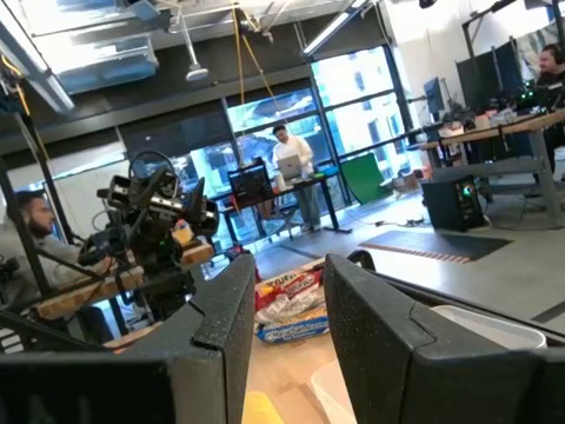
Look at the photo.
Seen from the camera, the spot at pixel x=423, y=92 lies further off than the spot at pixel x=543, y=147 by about 191 cm.
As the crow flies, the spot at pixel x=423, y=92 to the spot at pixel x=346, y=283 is 522 cm.
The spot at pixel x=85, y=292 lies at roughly 148 cm from the camera.
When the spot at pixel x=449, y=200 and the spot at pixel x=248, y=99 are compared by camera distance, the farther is the spot at pixel x=248, y=99.
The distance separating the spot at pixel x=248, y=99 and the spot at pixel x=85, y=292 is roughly 369 cm.
